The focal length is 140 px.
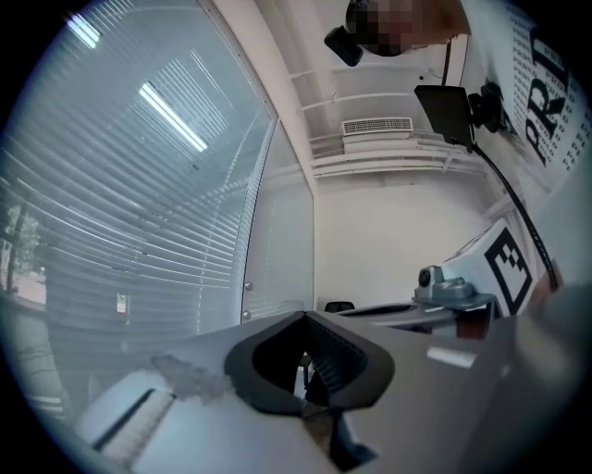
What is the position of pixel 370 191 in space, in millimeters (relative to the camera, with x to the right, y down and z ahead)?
(1188, -745, 2074)

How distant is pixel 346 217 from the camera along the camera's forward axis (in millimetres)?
2039

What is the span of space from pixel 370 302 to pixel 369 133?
86.34 inches

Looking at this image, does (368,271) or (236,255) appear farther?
(368,271)

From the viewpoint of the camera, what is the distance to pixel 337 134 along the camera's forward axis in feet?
6.154

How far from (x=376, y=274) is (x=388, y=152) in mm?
1683

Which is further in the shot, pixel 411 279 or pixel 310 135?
pixel 310 135

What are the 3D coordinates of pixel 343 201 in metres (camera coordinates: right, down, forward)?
(0.739, -0.570, 2.153)

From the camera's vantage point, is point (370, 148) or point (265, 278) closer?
point (265, 278)

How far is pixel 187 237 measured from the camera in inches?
12.49

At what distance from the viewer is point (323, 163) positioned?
1.847 meters

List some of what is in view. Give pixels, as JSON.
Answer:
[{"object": "blinds", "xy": [138, 241]}]

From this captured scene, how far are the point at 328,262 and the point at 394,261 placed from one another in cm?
88.2

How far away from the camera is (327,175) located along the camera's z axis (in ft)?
6.745

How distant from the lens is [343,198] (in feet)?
7.126

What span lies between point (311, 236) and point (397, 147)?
5.834ft

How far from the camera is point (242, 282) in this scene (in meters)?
0.499

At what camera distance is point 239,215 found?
1.734 feet
